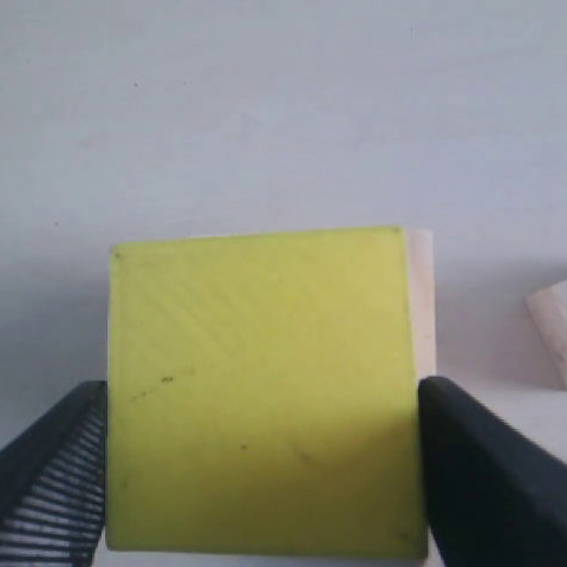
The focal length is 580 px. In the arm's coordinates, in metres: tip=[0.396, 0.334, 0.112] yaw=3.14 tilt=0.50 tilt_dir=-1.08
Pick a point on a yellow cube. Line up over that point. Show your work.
Yellow cube: pixel (265, 428)
Spot straight below the gripper: (264, 423)
Offset right in the image ≈ 0.003 m
Offset up in the image ≈ 0.002 m
Image right, in the arm's axes = (cos(yaw), sin(yaw)) = (cos(3.14), sin(3.14)) = (-1.000, 0.002)
Image up, in the arm's axes = (-sin(yaw), cos(yaw)) = (-0.002, -1.000)
Move = offset right × image right + offset up × image up = 0.003 × (-1.000, 0.002) + 0.002 × (-0.002, -1.000) = (-0.003, -0.002) m
Target = tip + move = (0.396, 0.334) + (-0.003, -0.002) = (0.393, 0.332) m
Distance to move = √((-0.003)² + (-0.002)²) = 0.004 m
Lined up to begin with (within 0.02 m)? 0.004 < 0.02, so yes
